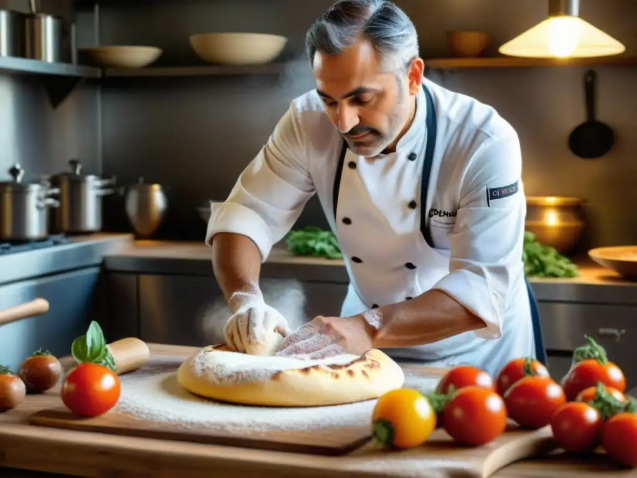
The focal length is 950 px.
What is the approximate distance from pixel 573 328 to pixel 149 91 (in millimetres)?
2064

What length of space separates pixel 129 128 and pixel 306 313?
1346 mm

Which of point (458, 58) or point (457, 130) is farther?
point (458, 58)

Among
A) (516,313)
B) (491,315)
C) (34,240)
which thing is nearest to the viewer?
(491,315)

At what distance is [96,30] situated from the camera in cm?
412

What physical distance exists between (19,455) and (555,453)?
2.70ft

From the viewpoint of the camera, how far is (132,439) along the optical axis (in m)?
1.48

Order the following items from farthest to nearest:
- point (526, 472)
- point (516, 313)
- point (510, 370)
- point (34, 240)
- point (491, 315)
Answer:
point (34, 240), point (516, 313), point (491, 315), point (510, 370), point (526, 472)

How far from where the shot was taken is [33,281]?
3158 mm

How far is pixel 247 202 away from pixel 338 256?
1073mm

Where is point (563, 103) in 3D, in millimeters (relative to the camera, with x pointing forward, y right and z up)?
(3566, 917, 506)

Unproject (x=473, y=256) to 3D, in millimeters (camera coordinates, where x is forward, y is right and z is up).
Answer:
(1976, 320, -35)

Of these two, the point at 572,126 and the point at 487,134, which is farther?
the point at 572,126

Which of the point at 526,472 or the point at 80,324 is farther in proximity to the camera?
the point at 80,324

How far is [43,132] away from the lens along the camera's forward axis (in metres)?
3.80

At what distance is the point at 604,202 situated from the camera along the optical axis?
11.7 feet

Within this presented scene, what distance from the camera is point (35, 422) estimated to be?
5.12 ft

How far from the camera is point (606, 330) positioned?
297cm

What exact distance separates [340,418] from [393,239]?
2.54 feet

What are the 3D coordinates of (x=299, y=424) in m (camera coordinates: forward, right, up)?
(1.53, -0.03, -0.30)

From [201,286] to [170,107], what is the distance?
39.1 inches

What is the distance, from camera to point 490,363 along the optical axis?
2398 mm

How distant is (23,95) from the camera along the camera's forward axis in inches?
145
